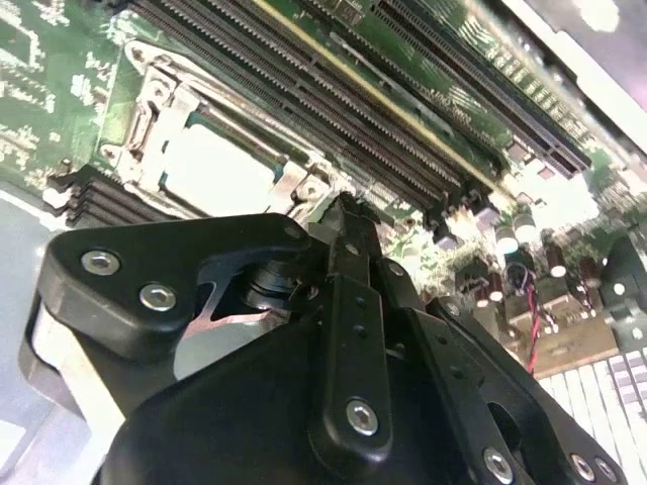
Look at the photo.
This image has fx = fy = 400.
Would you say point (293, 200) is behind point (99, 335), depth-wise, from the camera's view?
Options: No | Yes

Yes

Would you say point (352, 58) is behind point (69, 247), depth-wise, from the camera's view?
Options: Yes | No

Yes

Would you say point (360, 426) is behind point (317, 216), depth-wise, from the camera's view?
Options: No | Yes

No

